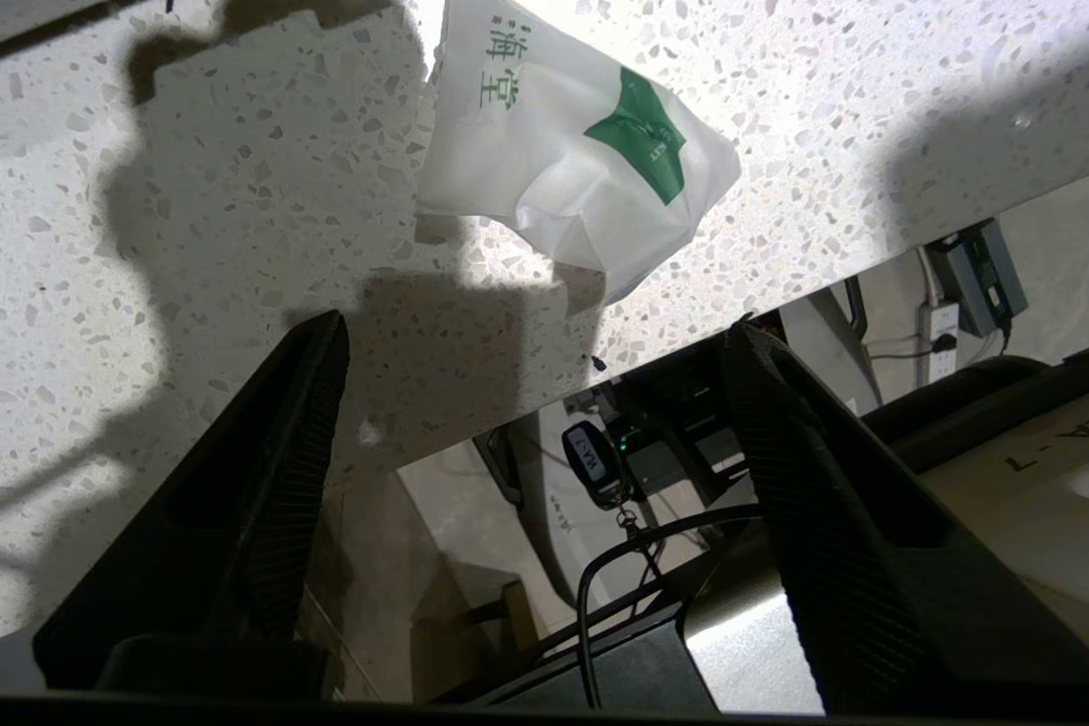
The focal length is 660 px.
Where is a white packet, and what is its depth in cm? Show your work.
Location: (574, 154)
Edges: (519, 234), (608, 58)
Span in pixels = √((608 − 519)² + (234 − 58)²) = 197 px
True span ≈ 5.1 cm
Distance from the camera = focal length × true span ÷ span in pixels = 660 × 5.1 ÷ 197 = 17.1 cm
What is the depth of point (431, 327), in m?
0.197
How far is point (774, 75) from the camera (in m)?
0.186
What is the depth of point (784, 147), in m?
0.194
